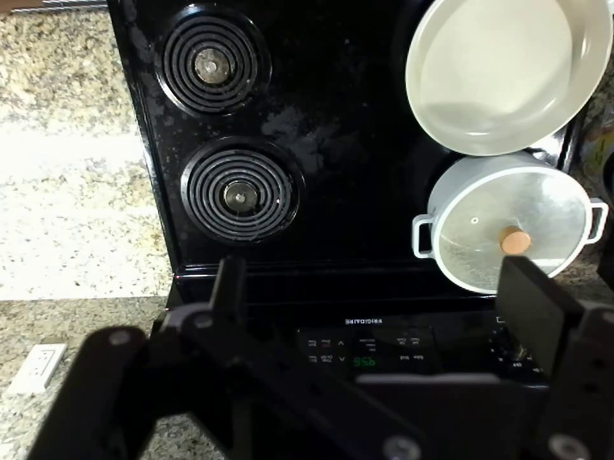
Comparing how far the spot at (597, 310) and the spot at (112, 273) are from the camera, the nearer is the spot at (597, 310).
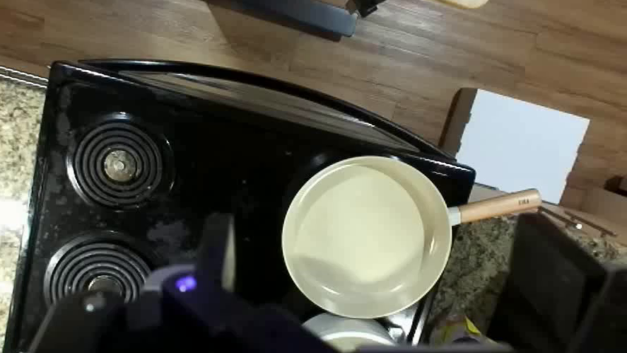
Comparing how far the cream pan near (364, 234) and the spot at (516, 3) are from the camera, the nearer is the cream pan near (364, 234).
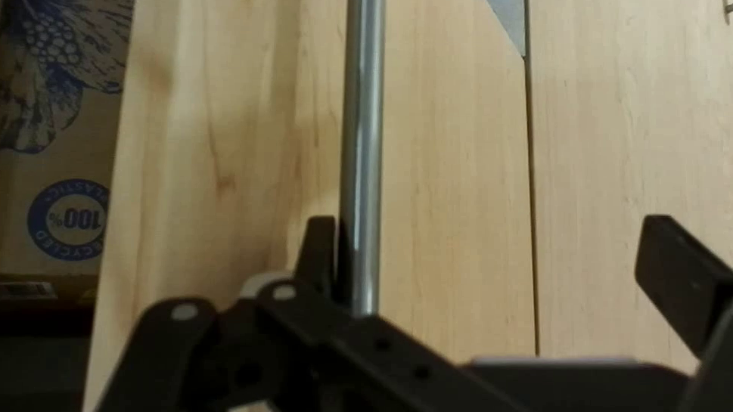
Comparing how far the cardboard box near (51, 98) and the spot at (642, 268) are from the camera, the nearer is the spot at (642, 268).
